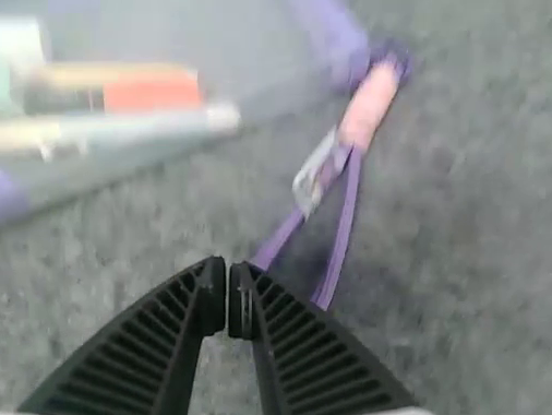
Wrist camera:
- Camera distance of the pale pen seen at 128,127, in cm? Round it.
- Roughly 21 centimeters from the viewpoint.
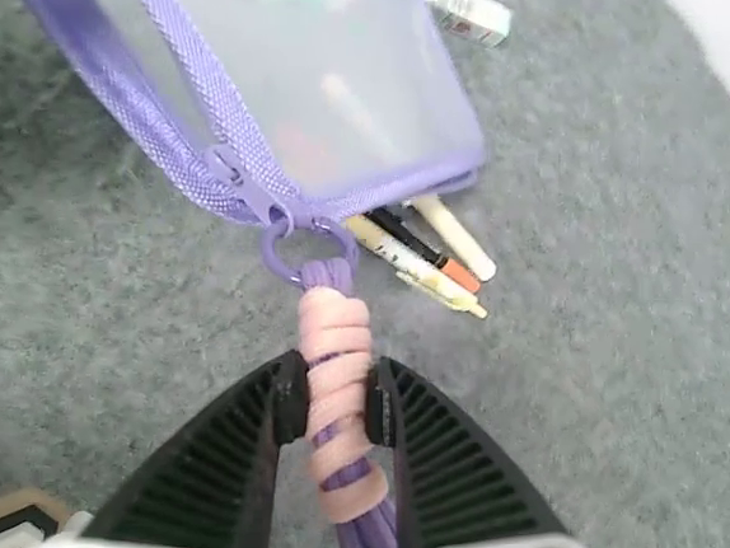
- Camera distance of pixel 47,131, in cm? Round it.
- Roughly 25 centimeters from the viewpoint.
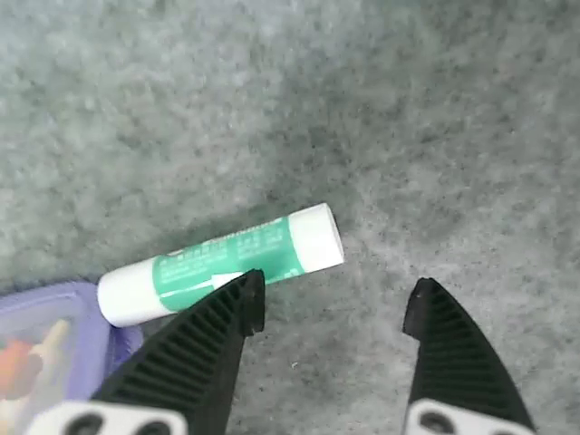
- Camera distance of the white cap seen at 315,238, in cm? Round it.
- Roughly 12 centimeters from the viewpoint.
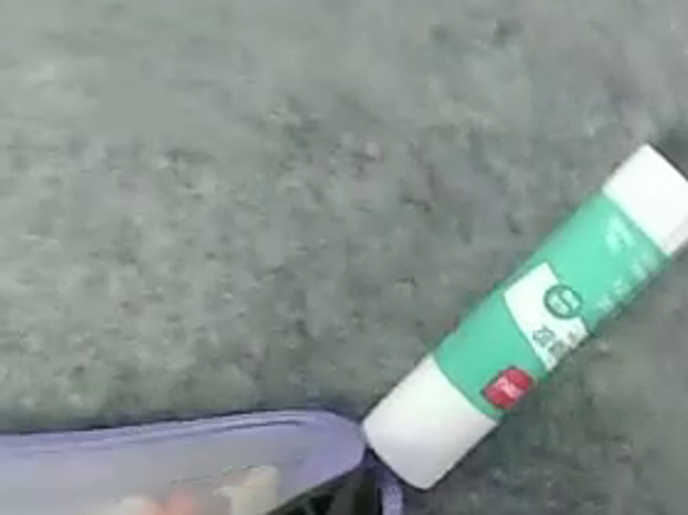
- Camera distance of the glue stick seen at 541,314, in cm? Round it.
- Roughly 22 centimeters from the viewpoint.
